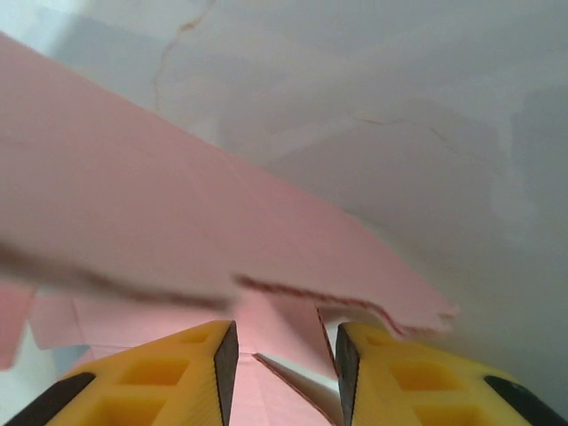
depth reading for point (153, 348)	7 cm
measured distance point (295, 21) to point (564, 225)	8 cm
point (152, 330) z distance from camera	16 cm
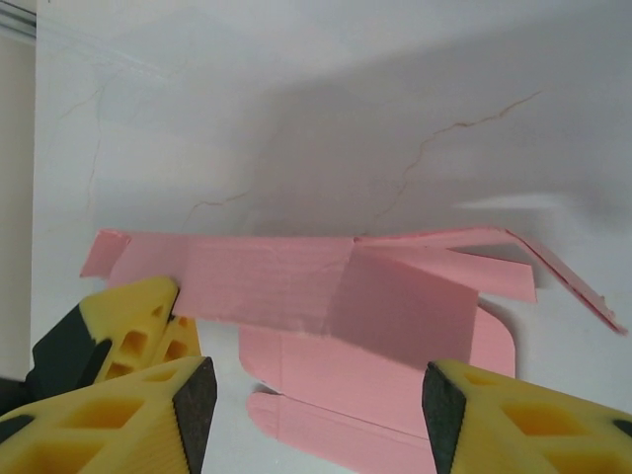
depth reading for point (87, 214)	52 cm
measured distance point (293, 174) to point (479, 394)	26 cm
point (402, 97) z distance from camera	26 cm
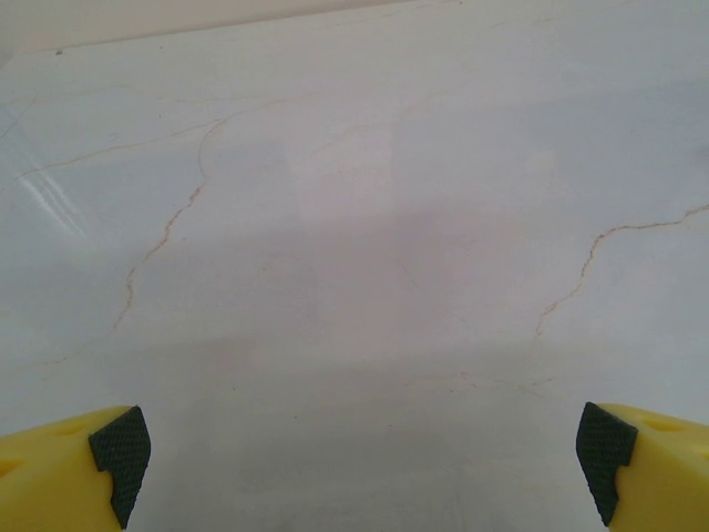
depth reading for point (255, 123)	28 cm
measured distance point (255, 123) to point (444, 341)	19 cm
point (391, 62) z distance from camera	32 cm
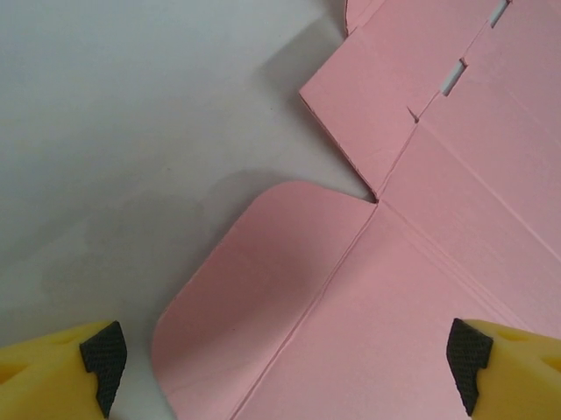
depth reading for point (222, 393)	11 cm
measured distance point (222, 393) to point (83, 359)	5 cm
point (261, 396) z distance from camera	11 cm
